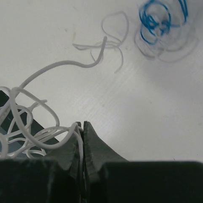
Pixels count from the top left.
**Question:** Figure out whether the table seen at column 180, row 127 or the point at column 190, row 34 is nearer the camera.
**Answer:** The point at column 190, row 34 is closer.

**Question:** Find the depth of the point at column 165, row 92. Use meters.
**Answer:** It's 0.28 m away.

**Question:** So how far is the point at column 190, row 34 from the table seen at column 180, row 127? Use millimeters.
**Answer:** I get 138 mm.

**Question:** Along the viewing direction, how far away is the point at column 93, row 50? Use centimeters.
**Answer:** Around 29 cm.

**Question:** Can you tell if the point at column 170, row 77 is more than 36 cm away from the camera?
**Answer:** No.

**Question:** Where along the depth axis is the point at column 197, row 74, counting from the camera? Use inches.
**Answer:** Somewhere near 10 in.

